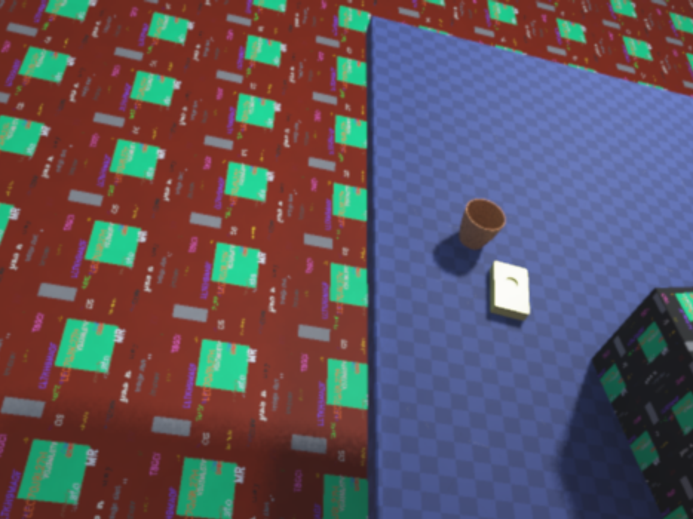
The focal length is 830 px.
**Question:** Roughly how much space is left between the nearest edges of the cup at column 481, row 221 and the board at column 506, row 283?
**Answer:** 2.4 centimetres

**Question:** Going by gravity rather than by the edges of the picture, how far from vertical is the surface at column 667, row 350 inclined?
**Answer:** 0 degrees

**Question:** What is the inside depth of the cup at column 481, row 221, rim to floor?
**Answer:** 3.8 centimetres

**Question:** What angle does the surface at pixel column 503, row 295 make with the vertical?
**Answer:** 89 degrees

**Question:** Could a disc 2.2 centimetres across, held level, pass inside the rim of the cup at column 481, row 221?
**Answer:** yes

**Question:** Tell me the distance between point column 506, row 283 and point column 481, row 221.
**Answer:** 8.8 centimetres

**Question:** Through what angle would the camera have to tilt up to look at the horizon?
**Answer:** 48 degrees

